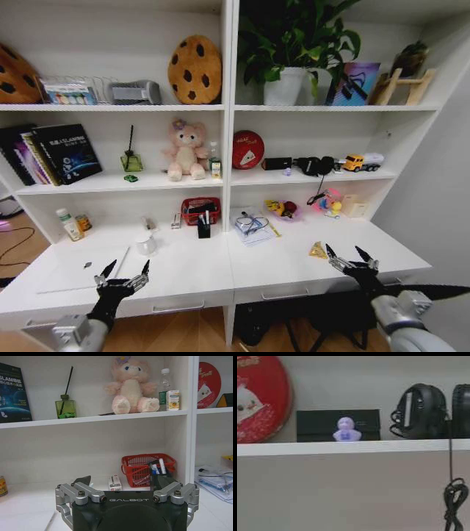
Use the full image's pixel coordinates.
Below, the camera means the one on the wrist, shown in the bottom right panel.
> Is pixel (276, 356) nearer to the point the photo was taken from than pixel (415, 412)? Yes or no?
no
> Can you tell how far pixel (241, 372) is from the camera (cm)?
73.0 cm
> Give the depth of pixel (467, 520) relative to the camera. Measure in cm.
77.9 cm
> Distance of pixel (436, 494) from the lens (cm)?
78.3 cm
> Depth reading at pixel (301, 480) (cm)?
79.6 cm
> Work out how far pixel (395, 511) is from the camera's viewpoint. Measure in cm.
78.6 cm
